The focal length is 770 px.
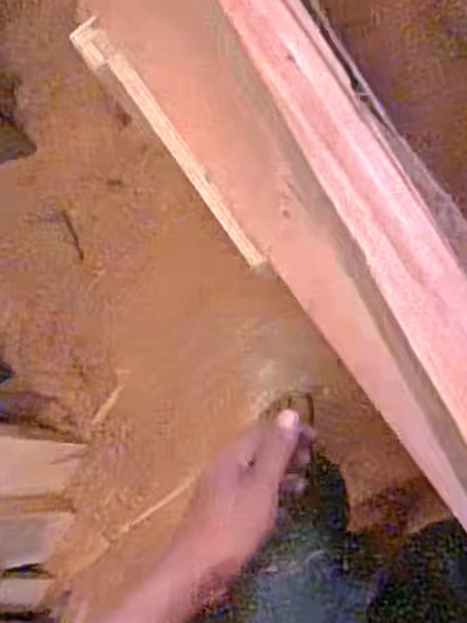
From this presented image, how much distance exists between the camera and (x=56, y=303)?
138.0 centimetres

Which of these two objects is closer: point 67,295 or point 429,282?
point 429,282

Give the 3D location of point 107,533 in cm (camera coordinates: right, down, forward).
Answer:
(-23.1, 40.3, 144.9)

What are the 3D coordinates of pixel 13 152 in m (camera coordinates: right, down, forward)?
(-0.394, -0.283, 1.347)

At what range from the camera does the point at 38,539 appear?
53.69 inches

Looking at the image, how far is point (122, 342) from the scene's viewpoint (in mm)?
1444

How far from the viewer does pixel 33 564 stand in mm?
1353

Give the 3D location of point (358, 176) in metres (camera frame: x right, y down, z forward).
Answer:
(0.085, -0.092, 0.517)

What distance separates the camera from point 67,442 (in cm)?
138.5

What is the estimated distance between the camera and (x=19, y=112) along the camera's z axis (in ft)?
4.395

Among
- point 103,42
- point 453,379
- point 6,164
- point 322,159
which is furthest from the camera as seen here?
point 6,164

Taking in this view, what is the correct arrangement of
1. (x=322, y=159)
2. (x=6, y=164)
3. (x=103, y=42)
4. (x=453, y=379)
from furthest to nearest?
(x=6, y=164)
(x=103, y=42)
(x=322, y=159)
(x=453, y=379)

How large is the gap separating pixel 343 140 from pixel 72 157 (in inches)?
37.97

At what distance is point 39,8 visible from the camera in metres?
1.324

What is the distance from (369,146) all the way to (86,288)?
0.974 m

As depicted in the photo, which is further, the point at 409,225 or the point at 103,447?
the point at 103,447

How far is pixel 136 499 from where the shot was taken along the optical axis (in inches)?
56.95

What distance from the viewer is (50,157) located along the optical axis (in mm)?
1387

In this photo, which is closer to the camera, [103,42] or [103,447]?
[103,42]

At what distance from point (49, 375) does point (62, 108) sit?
485 millimetres

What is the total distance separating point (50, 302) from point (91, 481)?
33.1 centimetres

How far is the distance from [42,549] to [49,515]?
0.056 metres

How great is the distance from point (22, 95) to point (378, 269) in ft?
3.437
